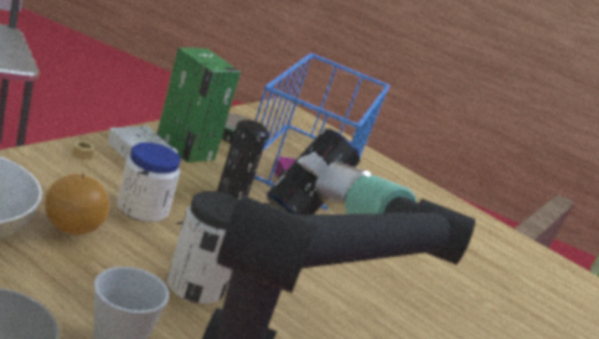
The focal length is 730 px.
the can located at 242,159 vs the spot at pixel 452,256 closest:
spot at pixel 452,256
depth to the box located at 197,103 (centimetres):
125.2
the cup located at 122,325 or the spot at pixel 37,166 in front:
cup located at 122,325
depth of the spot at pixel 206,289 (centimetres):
92.3
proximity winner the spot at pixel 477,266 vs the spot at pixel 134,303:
spot at pixel 134,303
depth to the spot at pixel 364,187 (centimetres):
83.5
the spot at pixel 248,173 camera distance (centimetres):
118.4
